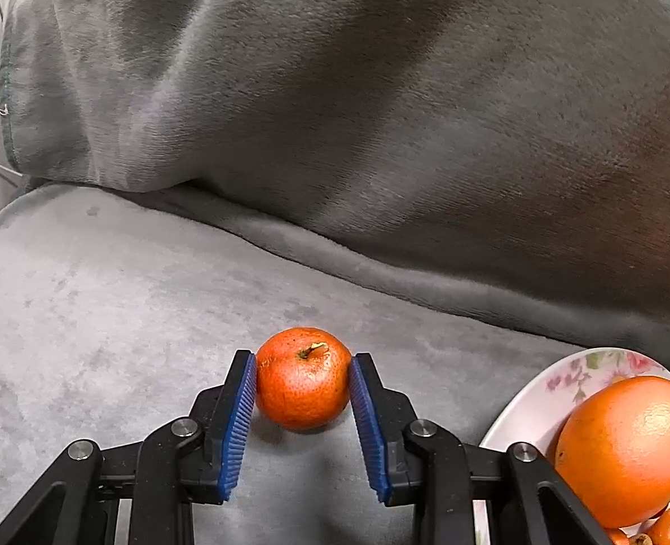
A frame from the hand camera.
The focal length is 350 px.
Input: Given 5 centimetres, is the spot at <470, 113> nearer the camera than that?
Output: No.
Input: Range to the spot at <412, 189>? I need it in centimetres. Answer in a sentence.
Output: Relative to the camera, the spot at <412, 189> sits at a depth of 14.7 centimetres.
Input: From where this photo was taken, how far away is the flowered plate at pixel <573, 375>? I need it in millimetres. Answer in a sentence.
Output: The flowered plate at pixel <573, 375> is at a depth of 123 millimetres.
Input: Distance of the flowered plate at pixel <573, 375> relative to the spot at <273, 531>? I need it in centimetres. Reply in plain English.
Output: Straight-line distance, the spot at <273, 531> to the flowered plate at pixel <573, 375>: 14.2 centimetres.
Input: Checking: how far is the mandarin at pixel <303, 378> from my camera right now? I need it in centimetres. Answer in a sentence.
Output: The estimated depth of the mandarin at pixel <303, 378> from the camera is 10.9 centimetres.
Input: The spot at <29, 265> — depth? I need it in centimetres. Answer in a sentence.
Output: The spot at <29, 265> appears at a camera distance of 18.5 centimetres.
